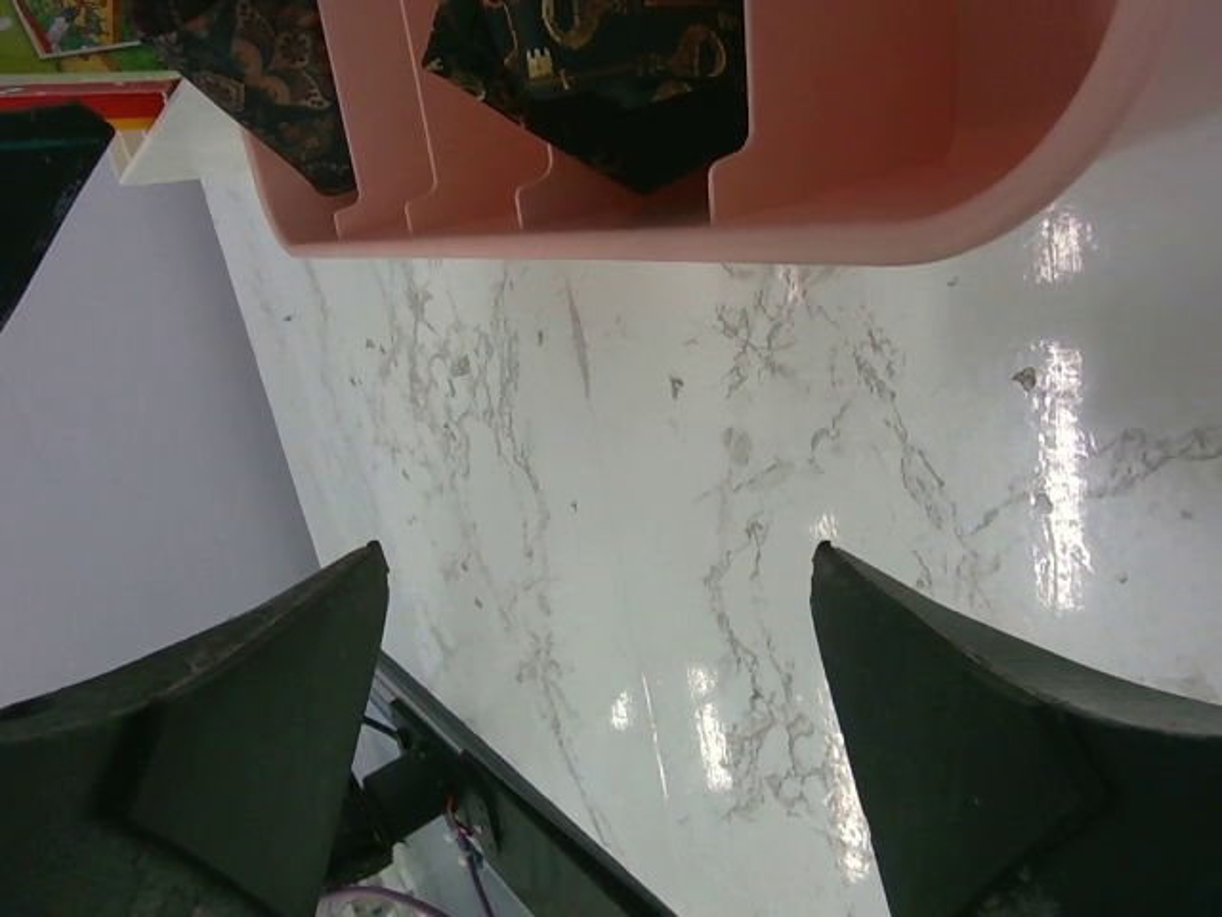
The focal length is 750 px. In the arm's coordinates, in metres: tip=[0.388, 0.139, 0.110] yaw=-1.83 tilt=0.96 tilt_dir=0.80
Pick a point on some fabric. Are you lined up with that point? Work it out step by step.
Fabric: at (252, 56)
Going straight down, the gripper lands at: (878, 437)
Error right in the picture ≈ -0.192 m
Error up in the picture ≈ 0.098 m
Picture right, in the arm's axes = (cos(yaw), sin(yaw)) = (cos(-1.83), sin(-1.83)) = (-0.256, -0.967)
Picture up, in the arm's axes = (-sin(yaw), cos(yaw)) = (0.967, -0.256)
Move = error right · picture right + error up · picture up = -0.192 · (-0.256, -0.967) + 0.098 · (0.967, -0.256) = (0.144, 0.161) m
Goal = tip + move = (0.388, 0.139) + (0.144, 0.161) = (0.532, 0.300) m
Length of the move = √(0.144² + 0.161²) = 0.216 m
Lined up (within 0.02 m)? 0.216 ≥ 0.02, so no
